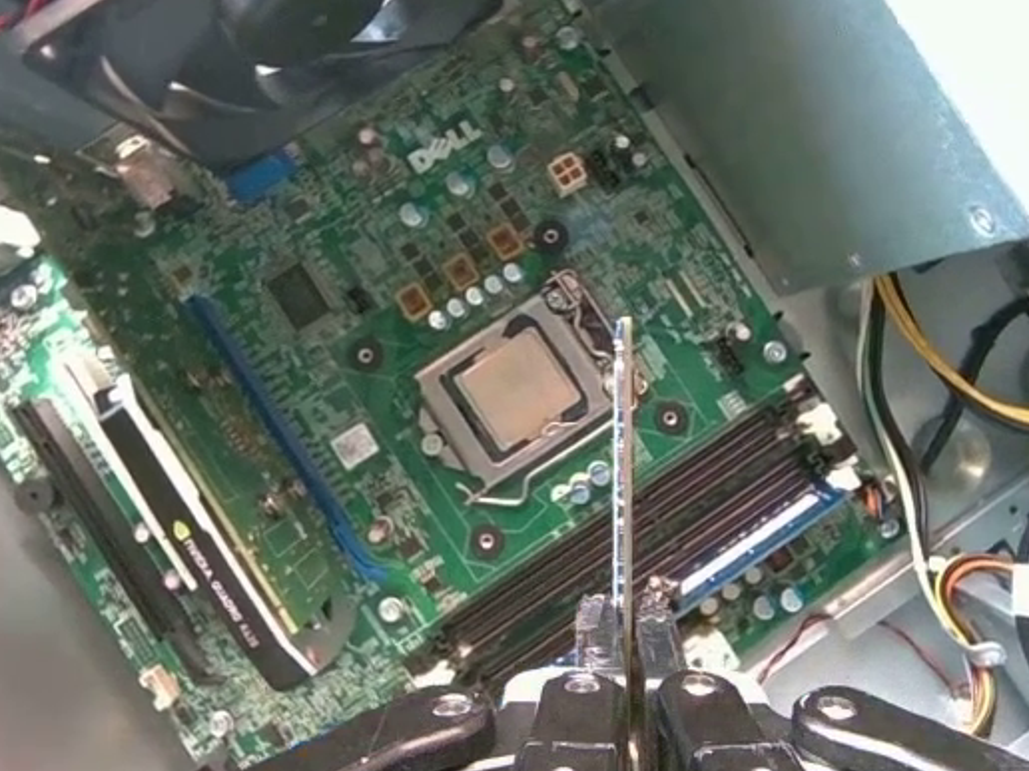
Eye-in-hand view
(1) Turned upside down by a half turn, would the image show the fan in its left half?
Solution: no
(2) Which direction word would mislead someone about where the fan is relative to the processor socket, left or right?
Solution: right
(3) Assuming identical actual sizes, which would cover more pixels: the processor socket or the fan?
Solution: the fan
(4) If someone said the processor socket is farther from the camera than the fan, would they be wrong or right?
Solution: right
